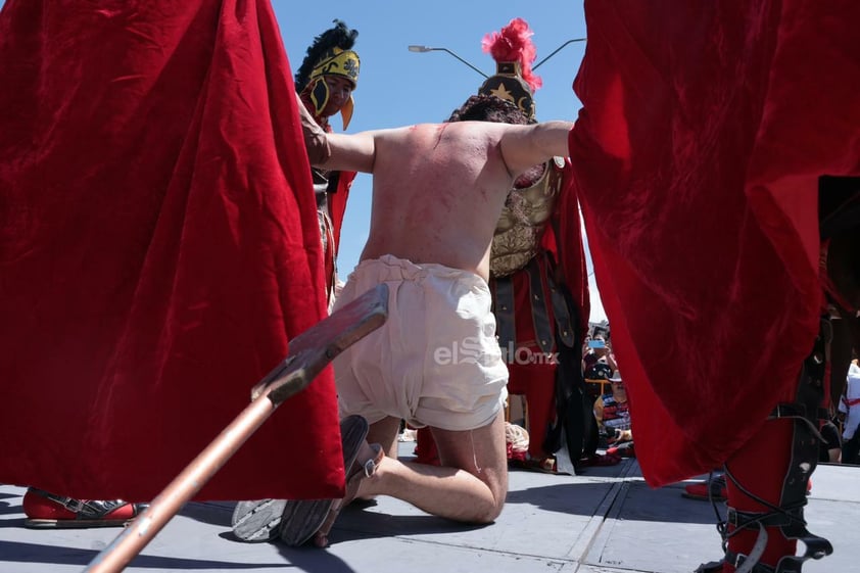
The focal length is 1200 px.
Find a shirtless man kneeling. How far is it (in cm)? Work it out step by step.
Position in the image: (434, 304)
Opposite edges: (425, 510), (437, 124)
Size in the image = √((437 − 425)² + (510 − 124)²) = 386 px
Actual size ≈ 109.0 cm
Distance from the camera = focal length × actual size / size in the image = 1200 × 109.0 / 386 = 338.9 cm
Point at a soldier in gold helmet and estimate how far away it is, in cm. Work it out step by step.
Position in the image: (536, 276)
Opposite edges: (512, 21), (555, 469)
Size in the image = √((555 − 512)² + (469 − 21)²) = 450 px
Actual size ≈ 177.7 cm
Distance from the camera = focal length × actual size / size in the image = 1200 × 177.7 / 450 = 473.9 cm
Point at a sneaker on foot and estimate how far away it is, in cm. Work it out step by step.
Position in the image: (76, 511)
Opposite edges: (24, 509), (142, 511)
Size in the image = √((142 − 24)² + (511 − 509)²) = 118 px
Actual size ≈ 30.7 cm
Distance from the camera = focal length × actual size / size in the image = 1200 × 30.7 / 118 = 312.2 cm
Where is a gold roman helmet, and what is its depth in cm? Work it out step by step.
Position in the image: (329, 64)
Opposite edges: (318, 115), (339, 20)
Size in the image = √((339 − 318)² + (115 − 20)²) = 97 px
Actual size ≈ 38.4 cm
Distance from the camera = focal length × actual size / size in the image = 1200 × 38.4 / 97 = 475.1 cm
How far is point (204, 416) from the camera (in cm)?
277.3
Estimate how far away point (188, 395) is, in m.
2.776
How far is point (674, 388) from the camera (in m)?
2.560
